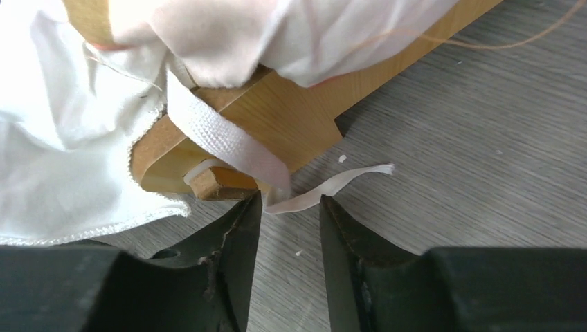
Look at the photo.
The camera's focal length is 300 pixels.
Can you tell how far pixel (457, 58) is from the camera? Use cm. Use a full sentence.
The depth of pixel (457, 58) is 16.6 cm.
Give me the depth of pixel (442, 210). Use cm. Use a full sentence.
From the lens, pixel (442, 210) is about 16.0 cm away.
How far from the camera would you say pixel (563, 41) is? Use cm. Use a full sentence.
In this image, the depth of pixel (563, 41) is roughly 15.3 cm.
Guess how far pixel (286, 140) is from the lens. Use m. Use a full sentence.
In camera coordinates, pixel (286, 140) has a depth of 0.116 m.
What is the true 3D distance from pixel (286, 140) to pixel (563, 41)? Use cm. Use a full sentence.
The straight-line distance between pixel (286, 140) and pixel (563, 41) is 15.6 cm.
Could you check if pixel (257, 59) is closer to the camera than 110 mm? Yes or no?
yes
